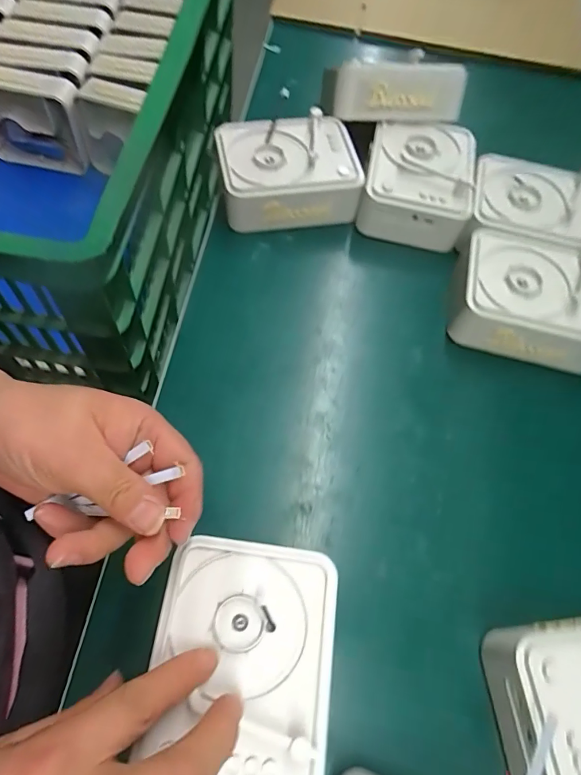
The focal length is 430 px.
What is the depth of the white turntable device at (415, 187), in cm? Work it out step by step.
Opposite edges: (415, 124), (415, 247)
Physical size ≈ 12.0 cm
Size in the image = 247 - 124 = 123 px
Depth = focal length · physical size / size in the image = 430 · 12.0 / 123 = 42.0 cm
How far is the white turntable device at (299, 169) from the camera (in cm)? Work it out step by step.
Opposite edges: (220, 171), (364, 172)
Physical size ≈ 13.6 cm
Size in the image = √((364 - 220)² + (172 - 171)²) = 144 px
Depth = focal length · physical size / size in the image = 430 · 13.6 / 144 = 40.6 cm
